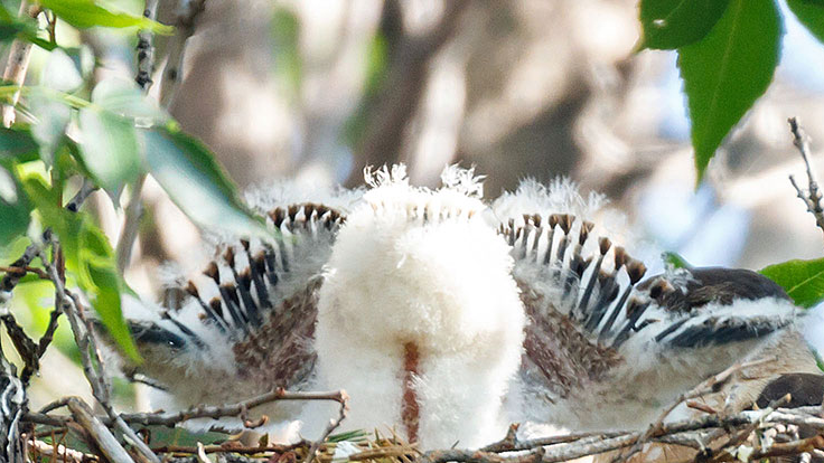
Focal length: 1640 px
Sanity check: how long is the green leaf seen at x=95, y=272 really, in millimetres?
Around 100 mm
